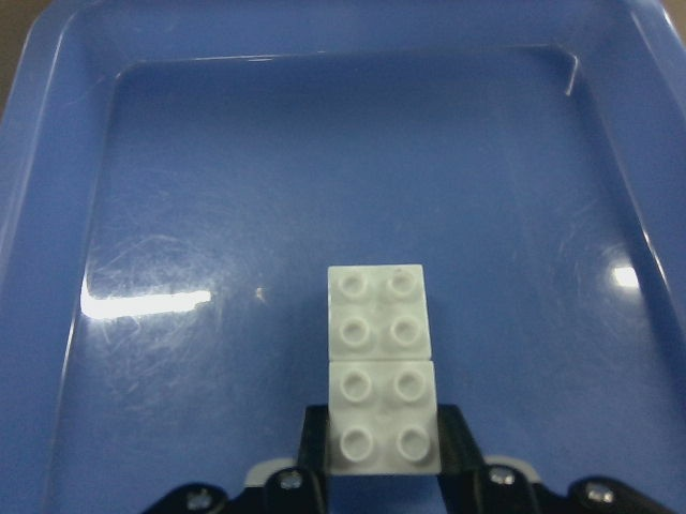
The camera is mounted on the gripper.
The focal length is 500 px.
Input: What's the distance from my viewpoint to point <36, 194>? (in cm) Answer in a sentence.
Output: Seen from the camera, point <36, 194> lies at a depth of 17.4cm.
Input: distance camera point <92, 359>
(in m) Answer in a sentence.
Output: The camera is separated from point <92, 359> by 0.171m.
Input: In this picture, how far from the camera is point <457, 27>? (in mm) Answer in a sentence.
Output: Point <457, 27> appears at a camera distance of 232mm.
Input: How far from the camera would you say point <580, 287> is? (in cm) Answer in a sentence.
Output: In camera coordinates, point <580, 287> has a depth of 18.4cm.
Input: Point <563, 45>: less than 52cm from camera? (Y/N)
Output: Y
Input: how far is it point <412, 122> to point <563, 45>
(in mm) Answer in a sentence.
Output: distance from point <412, 122> to point <563, 45> is roughly 88mm
